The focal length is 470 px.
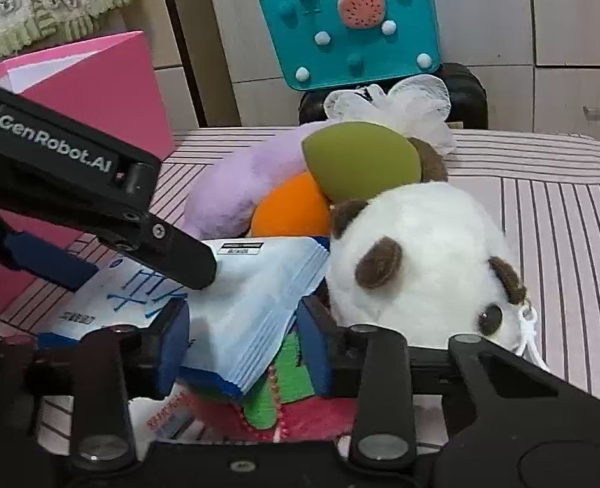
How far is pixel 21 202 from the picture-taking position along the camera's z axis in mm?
127

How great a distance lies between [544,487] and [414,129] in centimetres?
25.6

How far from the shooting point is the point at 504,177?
297mm

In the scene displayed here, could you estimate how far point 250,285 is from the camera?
159mm

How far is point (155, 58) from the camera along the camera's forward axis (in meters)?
1.212

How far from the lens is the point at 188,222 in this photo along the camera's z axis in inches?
10.36

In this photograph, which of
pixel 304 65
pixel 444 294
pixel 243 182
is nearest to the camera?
pixel 444 294

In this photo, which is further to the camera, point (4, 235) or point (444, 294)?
point (4, 235)

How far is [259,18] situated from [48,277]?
91.9cm

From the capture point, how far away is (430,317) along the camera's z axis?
136mm

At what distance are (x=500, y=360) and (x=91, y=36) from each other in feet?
4.177

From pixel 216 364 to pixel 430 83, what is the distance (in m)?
0.230

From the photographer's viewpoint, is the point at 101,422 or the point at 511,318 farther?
the point at 511,318

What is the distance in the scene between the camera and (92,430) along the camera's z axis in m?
0.061

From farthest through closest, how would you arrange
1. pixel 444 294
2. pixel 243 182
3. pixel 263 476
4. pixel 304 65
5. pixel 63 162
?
pixel 304 65, pixel 243 182, pixel 444 294, pixel 63 162, pixel 263 476

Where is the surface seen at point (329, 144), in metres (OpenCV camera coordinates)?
(0.013, -0.041, 0.197)

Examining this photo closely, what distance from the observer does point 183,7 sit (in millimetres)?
1128

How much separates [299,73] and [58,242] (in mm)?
667

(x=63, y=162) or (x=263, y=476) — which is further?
(x=63, y=162)

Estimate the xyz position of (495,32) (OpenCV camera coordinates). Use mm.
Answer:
(429, -434, 877)

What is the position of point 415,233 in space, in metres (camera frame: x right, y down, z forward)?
(0.035, -0.003, 0.143)

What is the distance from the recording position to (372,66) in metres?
0.820

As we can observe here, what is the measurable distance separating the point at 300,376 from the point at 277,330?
1.7 centimetres
